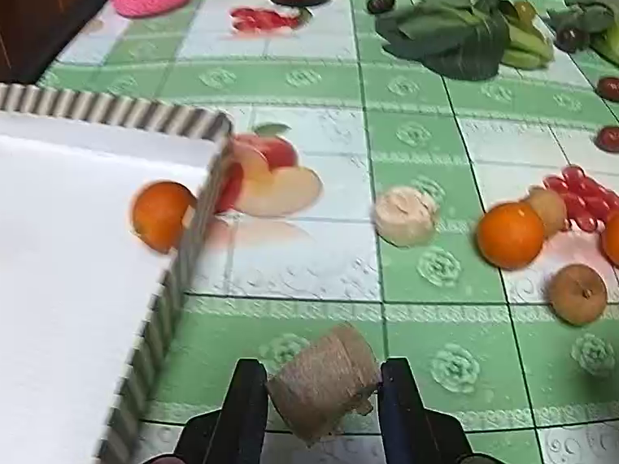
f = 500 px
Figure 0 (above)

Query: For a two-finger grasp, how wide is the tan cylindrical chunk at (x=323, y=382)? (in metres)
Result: about 0.026 m
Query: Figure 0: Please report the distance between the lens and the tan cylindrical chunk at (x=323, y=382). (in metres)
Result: about 0.109 m
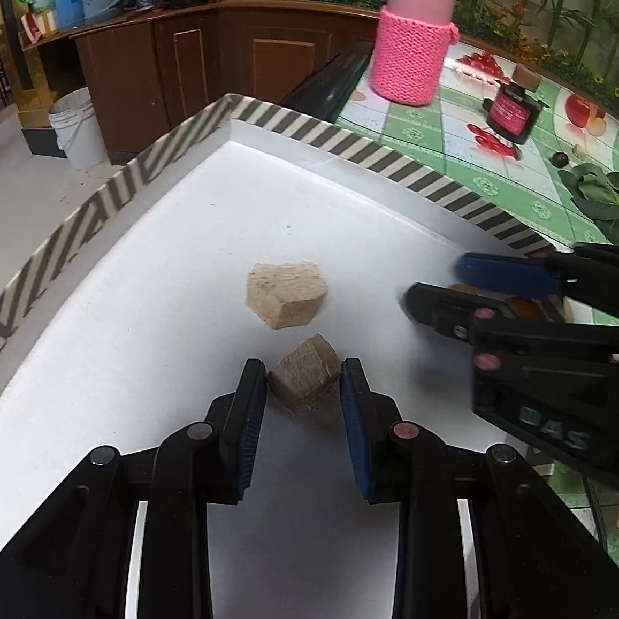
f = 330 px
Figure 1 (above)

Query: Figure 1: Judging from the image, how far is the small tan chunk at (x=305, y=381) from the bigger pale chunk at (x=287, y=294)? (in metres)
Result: about 0.035 m
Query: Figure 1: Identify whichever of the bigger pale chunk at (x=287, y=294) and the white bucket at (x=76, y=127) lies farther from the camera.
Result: the white bucket
